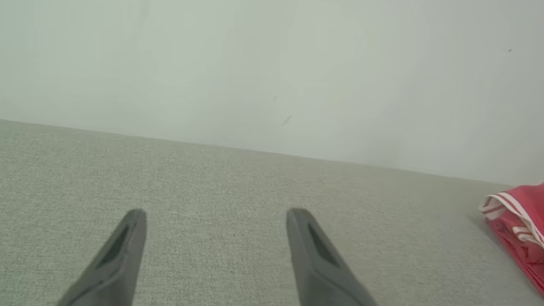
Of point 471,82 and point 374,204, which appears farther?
point 471,82

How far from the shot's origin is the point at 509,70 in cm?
75.1

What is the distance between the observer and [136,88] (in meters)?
0.562

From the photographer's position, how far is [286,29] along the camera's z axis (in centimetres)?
59.4

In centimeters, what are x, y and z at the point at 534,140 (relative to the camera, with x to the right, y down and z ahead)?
(55.6, -2.4, 84.7)

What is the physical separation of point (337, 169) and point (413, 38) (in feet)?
1.058

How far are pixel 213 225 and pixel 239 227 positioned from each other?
0.021 m

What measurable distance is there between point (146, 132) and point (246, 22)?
9.54 inches

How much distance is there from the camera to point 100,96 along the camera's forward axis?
549mm

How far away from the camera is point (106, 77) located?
54.1 centimetres

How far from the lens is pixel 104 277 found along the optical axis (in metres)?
0.074

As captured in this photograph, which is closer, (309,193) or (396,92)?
(309,193)

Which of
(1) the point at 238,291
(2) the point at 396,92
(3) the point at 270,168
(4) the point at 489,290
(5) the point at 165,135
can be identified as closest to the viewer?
(1) the point at 238,291

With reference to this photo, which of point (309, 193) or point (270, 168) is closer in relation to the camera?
point (309, 193)

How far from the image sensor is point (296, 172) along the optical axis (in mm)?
425

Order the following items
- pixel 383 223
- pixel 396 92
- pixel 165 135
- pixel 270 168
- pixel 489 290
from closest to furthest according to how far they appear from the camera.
1. pixel 489 290
2. pixel 383 223
3. pixel 270 168
4. pixel 165 135
5. pixel 396 92

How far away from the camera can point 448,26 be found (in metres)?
0.674

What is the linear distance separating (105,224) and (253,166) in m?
0.197

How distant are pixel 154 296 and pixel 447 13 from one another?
26.25 inches

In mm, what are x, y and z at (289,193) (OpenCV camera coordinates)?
(18, 42, 363)

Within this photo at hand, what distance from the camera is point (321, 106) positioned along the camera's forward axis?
2.201 ft

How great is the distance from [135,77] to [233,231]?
1.253 feet

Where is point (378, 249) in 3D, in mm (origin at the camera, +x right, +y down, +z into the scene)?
(91, 83, 315)
